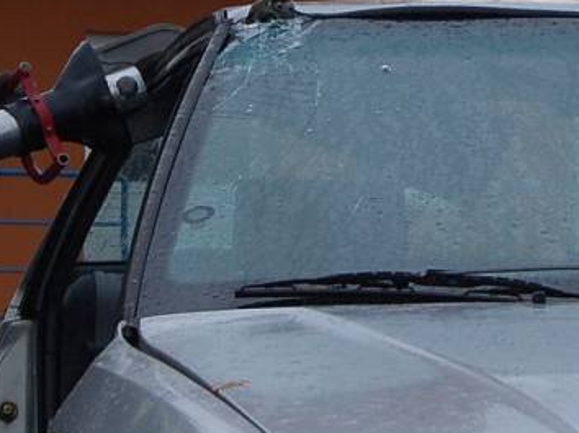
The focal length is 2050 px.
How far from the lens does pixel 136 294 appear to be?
3093mm

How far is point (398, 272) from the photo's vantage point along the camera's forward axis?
2.93 meters

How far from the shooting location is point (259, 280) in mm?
2990

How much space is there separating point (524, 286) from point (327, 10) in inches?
31.2

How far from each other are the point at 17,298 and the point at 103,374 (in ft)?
4.16

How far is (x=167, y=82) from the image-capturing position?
3.70 m

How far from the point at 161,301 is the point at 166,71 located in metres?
0.75

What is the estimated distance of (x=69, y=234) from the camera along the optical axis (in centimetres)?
408

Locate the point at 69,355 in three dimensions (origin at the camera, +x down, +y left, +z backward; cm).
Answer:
(25, 40, -375)

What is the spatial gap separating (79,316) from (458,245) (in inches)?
33.0

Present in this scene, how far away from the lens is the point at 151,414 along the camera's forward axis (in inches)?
104

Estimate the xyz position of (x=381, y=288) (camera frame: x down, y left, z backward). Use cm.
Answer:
(10, -13, -291)

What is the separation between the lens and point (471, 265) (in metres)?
2.96

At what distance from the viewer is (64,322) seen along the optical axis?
3.71 meters

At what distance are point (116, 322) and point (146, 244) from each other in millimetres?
168

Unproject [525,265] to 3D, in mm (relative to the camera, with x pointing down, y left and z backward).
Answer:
(71, -341, -2956)

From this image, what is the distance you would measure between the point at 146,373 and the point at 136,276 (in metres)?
0.34

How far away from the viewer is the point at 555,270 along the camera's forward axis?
2.95 metres
